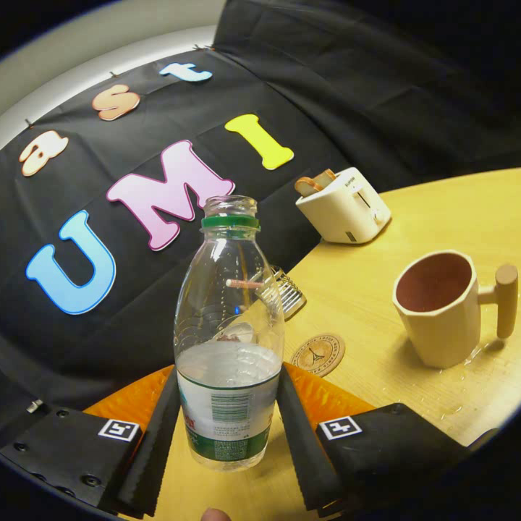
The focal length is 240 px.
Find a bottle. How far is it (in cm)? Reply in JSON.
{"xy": [228, 313], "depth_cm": 10.9}
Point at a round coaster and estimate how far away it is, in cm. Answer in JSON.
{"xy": [318, 357], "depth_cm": 31.4}
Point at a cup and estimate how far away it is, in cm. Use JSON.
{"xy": [433, 291], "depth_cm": 18.5}
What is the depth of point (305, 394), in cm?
10.0
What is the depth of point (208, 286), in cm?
11.2
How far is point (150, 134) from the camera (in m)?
0.705
